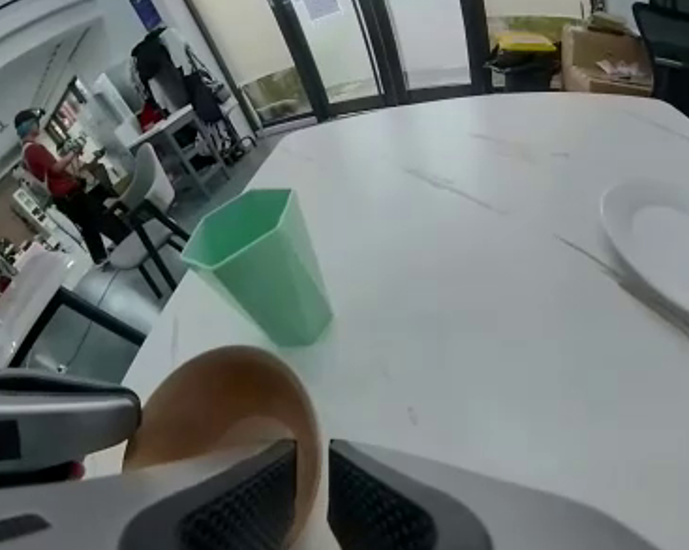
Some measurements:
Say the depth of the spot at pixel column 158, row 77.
2235 millimeters.
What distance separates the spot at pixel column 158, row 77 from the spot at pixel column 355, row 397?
3488 millimeters.
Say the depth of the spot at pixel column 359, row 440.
142 millimeters.
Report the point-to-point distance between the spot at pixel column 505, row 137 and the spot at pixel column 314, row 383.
346 millimeters.
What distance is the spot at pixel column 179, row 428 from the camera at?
126 millimeters.
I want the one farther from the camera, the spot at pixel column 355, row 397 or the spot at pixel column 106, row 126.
The spot at pixel column 106, row 126.
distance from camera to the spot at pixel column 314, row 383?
173 millimeters.
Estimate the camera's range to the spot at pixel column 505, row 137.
309 millimeters.
